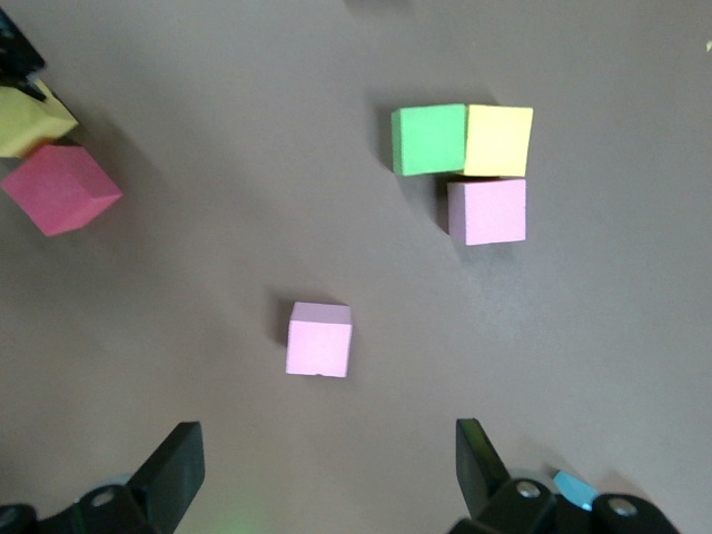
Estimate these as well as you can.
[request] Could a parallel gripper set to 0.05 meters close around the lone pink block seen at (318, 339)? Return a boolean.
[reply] False
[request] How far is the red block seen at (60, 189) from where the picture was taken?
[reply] ~0.387 meters
